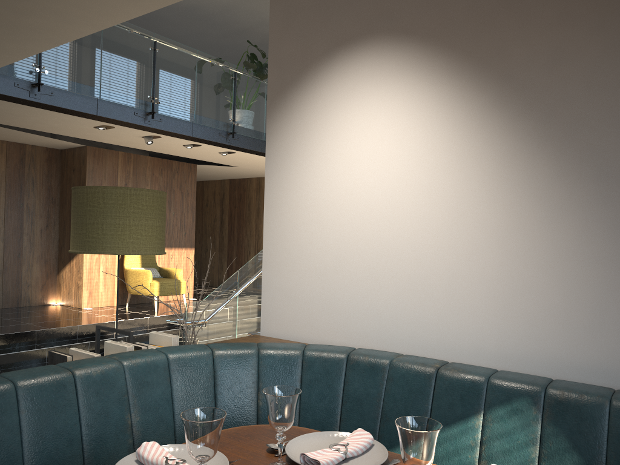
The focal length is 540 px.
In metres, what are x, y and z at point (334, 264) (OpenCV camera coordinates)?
(0.10, 0.10, 2.26)

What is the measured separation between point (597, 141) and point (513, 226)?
0.37 m

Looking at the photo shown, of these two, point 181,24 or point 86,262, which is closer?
point 86,262

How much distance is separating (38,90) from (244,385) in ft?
17.2

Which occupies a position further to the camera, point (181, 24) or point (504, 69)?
point (181, 24)

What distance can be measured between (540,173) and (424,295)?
0.59 metres

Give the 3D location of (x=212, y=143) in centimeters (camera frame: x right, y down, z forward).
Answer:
(-148, -148, 820)

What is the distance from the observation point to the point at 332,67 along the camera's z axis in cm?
229

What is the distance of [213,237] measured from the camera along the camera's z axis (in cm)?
1355

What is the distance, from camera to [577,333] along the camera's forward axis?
1.70m

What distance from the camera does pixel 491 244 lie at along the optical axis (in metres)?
1.87

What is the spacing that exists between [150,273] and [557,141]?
7.84 metres

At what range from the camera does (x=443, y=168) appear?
6.50 feet

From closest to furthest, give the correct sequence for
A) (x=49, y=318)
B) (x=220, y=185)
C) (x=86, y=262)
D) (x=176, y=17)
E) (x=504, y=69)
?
(x=504, y=69), (x=49, y=318), (x=86, y=262), (x=176, y=17), (x=220, y=185)

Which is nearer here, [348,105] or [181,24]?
[348,105]

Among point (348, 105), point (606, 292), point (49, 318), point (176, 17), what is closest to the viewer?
point (606, 292)

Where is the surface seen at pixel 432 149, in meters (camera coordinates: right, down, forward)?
(0.46, -0.34, 2.01)

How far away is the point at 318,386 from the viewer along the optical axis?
6.45ft

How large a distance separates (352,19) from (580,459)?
1.79 metres

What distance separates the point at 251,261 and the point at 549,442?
5026 mm

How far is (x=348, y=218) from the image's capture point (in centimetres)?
222

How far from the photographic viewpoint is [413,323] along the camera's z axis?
204cm

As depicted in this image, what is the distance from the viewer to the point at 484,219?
1.89 meters
